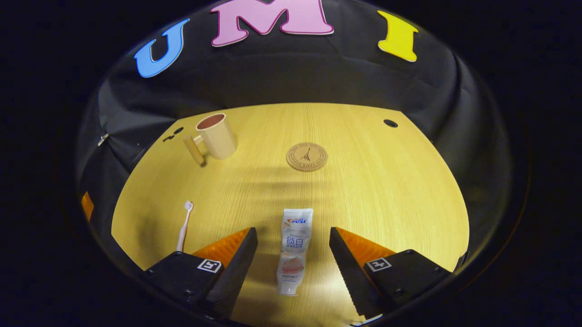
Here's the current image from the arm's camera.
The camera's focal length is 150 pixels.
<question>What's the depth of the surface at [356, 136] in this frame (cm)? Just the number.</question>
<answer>37.3</answer>
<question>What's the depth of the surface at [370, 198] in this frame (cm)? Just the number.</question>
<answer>23.3</answer>
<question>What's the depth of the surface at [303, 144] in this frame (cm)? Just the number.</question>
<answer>35.0</answer>
